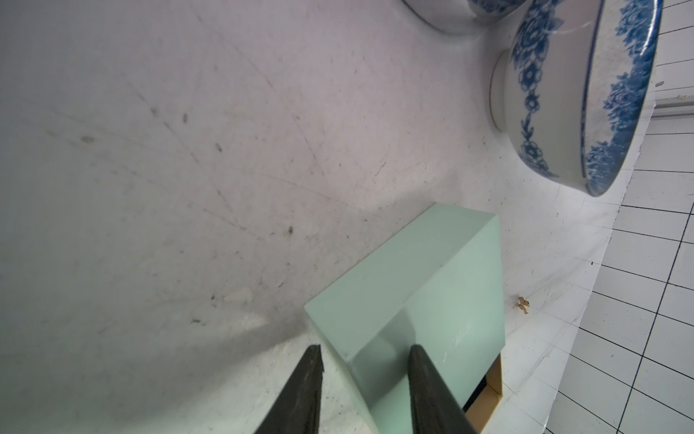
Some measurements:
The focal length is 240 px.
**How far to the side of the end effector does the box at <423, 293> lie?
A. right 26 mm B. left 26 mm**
A

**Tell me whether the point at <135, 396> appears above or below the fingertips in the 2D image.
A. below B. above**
A

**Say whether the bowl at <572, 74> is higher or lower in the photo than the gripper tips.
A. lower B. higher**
B

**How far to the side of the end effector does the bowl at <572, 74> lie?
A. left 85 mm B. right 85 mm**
B

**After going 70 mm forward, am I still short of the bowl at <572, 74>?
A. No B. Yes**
A

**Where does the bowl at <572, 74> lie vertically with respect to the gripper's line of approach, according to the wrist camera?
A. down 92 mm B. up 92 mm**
B

